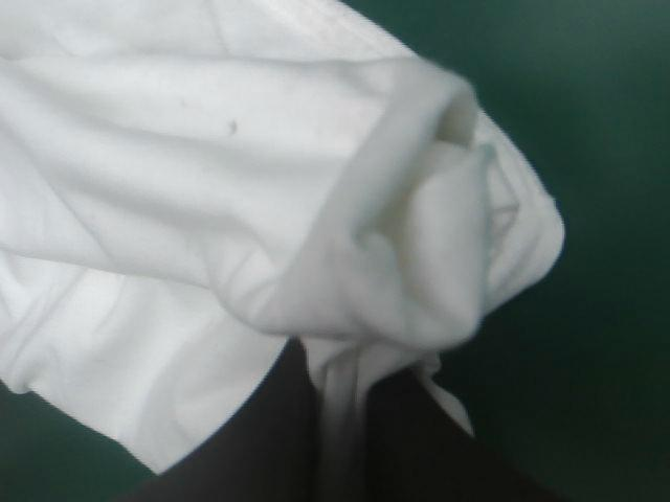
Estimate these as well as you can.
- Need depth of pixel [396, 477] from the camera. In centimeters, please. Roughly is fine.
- Roughly 6 cm from the viewpoint.
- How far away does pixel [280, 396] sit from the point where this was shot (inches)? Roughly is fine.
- Maybe 3 in.
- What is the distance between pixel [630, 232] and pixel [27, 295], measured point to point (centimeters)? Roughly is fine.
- Around 19 cm.
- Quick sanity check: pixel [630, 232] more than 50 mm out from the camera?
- yes
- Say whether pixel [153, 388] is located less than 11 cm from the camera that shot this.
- no
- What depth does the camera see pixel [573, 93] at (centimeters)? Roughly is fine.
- Estimated at 10 cm.
